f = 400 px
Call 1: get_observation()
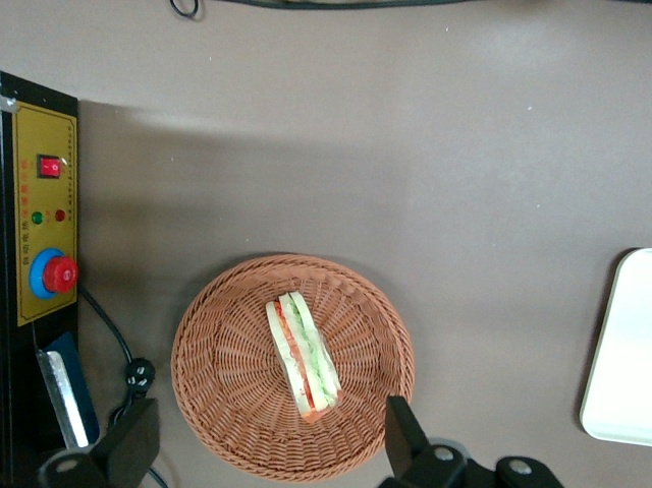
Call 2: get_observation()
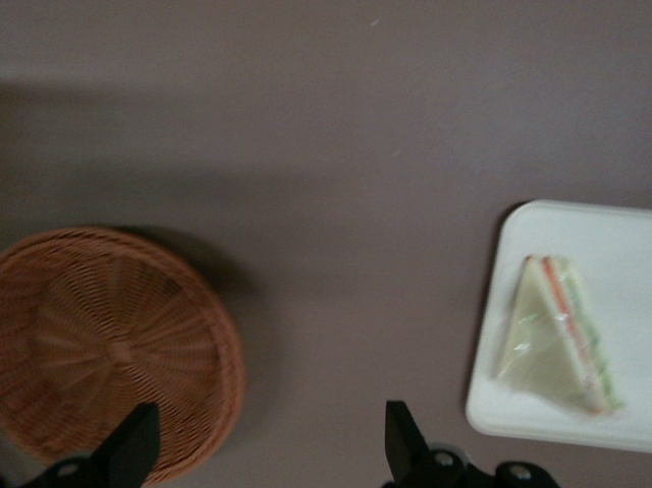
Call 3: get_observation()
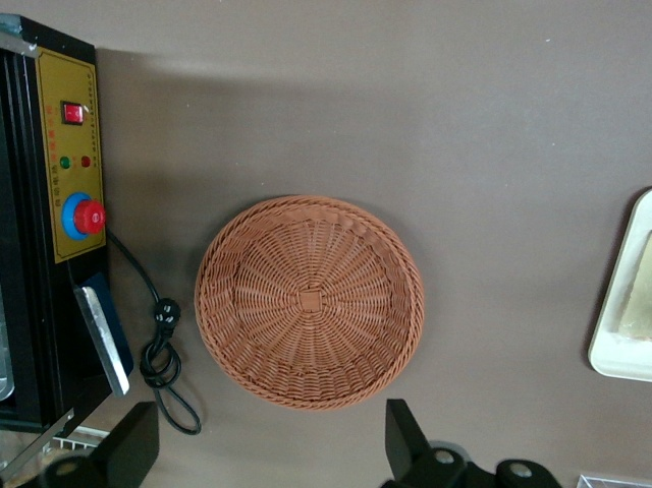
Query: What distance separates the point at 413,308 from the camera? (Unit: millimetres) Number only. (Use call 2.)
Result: 427
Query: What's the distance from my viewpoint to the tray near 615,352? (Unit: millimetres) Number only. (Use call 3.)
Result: 540
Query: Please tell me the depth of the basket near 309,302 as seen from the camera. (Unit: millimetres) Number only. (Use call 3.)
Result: 541
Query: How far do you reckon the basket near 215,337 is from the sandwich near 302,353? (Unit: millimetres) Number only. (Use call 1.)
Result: 141
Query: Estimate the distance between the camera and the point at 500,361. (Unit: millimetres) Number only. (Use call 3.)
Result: 560
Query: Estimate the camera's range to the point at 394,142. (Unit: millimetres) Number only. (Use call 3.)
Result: 499
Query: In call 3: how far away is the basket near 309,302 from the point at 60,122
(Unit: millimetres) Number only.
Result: 361
